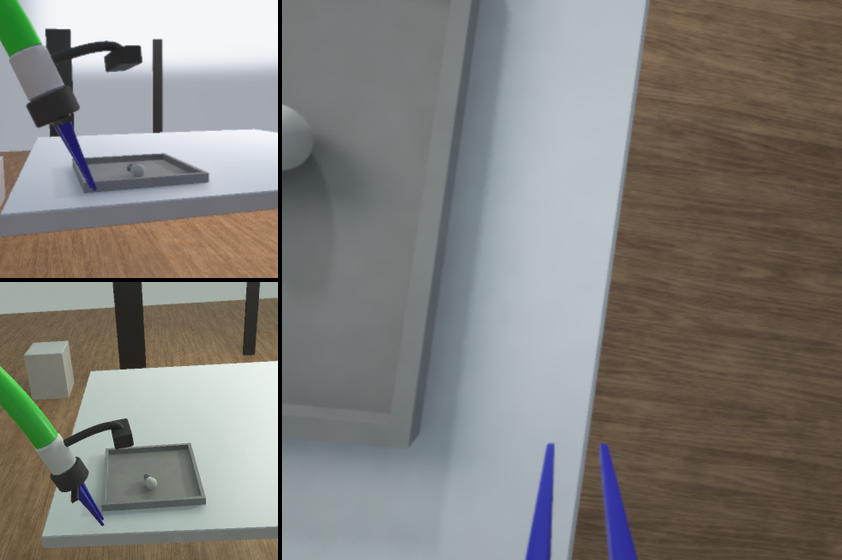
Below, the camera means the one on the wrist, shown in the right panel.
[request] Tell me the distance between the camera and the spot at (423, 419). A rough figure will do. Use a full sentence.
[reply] The spot at (423, 419) lies at roughly 17 centimeters from the camera.
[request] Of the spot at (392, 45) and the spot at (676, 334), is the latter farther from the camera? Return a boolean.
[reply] true
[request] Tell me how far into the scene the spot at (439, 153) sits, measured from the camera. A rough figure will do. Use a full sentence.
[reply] From the viewpoint of this photo, the spot at (439, 153) is 16 centimeters away.
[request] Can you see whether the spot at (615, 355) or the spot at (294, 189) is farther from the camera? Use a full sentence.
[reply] Between the spot at (294, 189) and the spot at (615, 355), the one that lies farther from the camera is the spot at (615, 355).
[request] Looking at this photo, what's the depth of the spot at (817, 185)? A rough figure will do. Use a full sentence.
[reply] In this image, the depth of the spot at (817, 185) is roughly 83 centimeters.
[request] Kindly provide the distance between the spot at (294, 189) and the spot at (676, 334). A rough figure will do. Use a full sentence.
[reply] As the crow flies, the spot at (294, 189) to the spot at (676, 334) is 71 centimeters.
